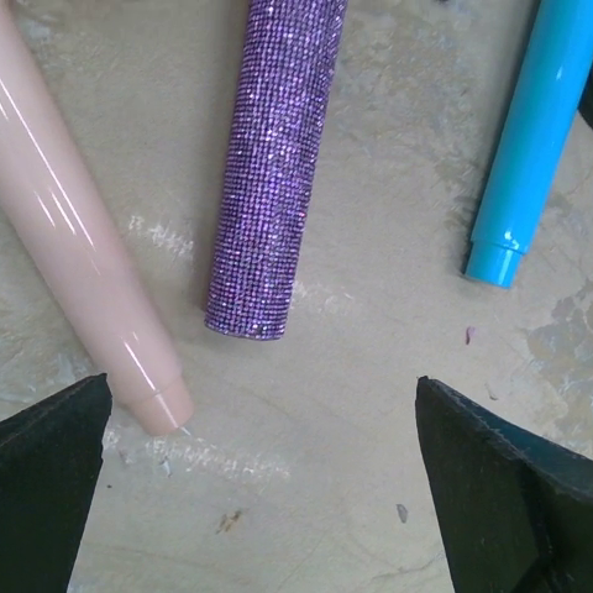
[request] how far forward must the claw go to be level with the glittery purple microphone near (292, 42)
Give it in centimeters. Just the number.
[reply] 13.4
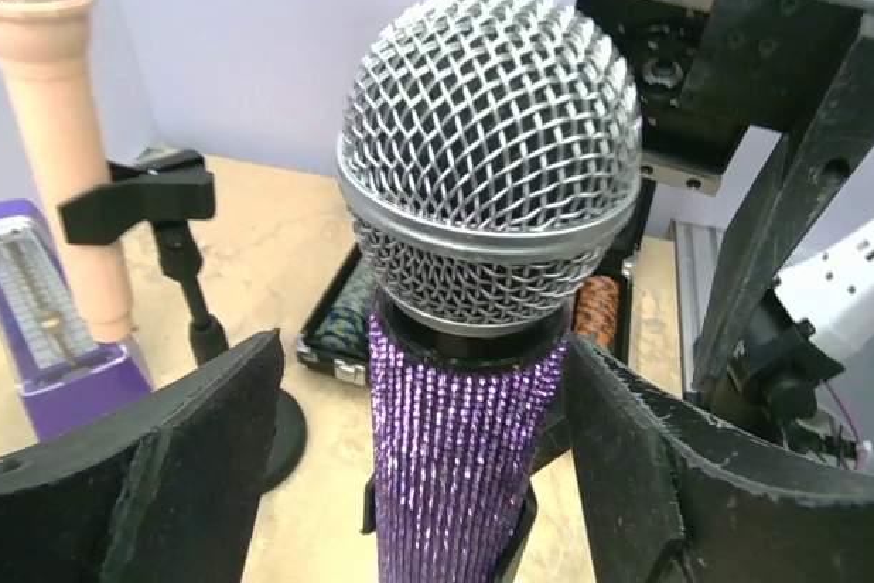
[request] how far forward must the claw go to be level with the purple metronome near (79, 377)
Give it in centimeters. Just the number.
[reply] 16.4
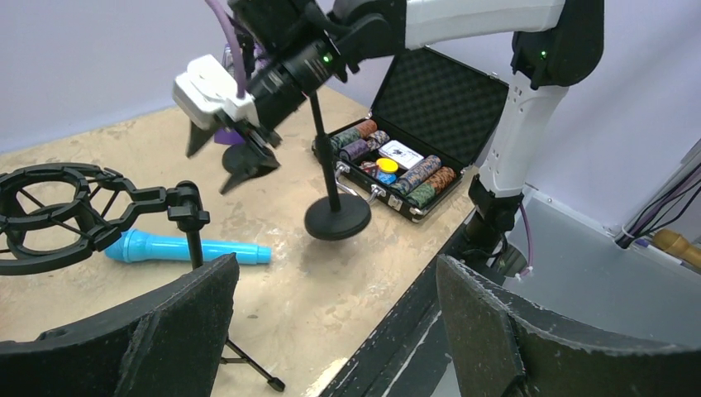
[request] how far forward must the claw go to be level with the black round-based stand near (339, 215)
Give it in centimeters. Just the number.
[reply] 28.0
